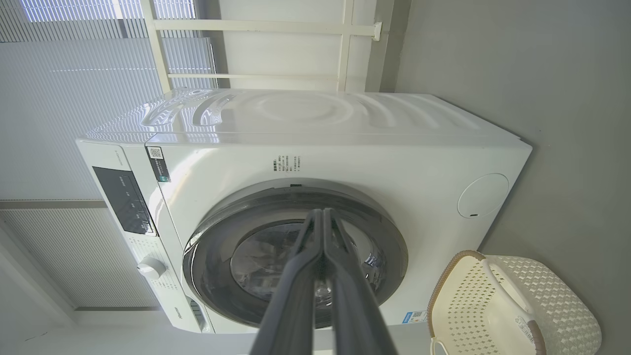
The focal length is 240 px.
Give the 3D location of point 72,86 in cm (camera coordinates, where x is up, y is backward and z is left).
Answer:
(42.5, -105.2, 113.4)

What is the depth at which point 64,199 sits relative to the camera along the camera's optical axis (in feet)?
4.44

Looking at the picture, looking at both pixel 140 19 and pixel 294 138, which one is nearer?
pixel 294 138

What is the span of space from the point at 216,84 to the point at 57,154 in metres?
0.98

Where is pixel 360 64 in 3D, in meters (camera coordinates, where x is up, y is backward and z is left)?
(0.504, -1.060, -0.198)

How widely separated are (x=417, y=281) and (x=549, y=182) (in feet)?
1.12

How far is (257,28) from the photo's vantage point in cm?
93.5

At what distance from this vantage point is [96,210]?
4.521 feet

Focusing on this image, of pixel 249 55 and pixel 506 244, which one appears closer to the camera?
pixel 506 244

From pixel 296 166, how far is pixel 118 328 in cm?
232.7

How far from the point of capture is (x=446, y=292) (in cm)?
51.3

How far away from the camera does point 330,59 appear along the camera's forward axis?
1.05 metres

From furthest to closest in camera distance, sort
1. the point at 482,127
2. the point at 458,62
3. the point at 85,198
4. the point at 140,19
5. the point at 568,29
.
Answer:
the point at 85,198 > the point at 140,19 > the point at 458,62 > the point at 482,127 > the point at 568,29

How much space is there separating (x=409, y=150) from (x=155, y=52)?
3.493 ft

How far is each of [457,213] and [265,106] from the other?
0.46 m

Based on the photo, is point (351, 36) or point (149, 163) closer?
point (149, 163)

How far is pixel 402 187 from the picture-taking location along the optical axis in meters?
0.43

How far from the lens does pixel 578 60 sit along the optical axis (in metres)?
0.34

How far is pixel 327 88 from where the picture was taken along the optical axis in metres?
1.11

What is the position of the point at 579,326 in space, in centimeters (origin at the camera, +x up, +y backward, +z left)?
(-19.9, -29.9, -35.5)

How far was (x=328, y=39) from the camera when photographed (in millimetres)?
1006

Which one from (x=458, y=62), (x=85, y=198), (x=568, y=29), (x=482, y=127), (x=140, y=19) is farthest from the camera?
(x=85, y=198)

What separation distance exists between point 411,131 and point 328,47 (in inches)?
30.19
